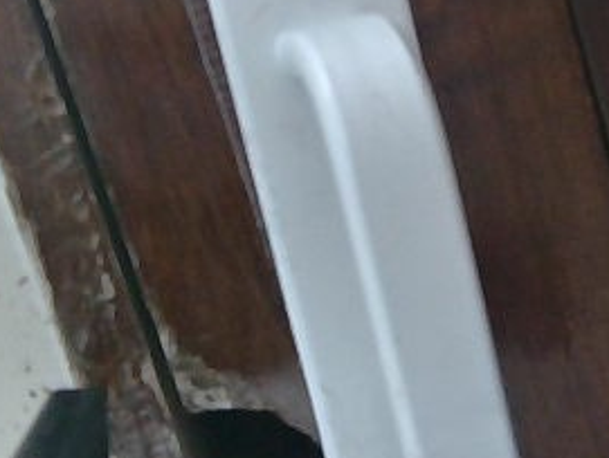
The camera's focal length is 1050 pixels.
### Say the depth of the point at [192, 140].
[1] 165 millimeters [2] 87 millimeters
1

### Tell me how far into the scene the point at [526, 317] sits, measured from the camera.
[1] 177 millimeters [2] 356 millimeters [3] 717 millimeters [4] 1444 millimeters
1

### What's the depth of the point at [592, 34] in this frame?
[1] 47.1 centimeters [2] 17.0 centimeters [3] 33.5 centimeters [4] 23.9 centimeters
2

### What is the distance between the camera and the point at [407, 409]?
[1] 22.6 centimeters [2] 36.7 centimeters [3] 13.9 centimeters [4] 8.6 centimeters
3

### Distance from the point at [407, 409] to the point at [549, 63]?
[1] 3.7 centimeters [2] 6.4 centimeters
2

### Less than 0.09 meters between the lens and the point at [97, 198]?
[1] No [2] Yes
1

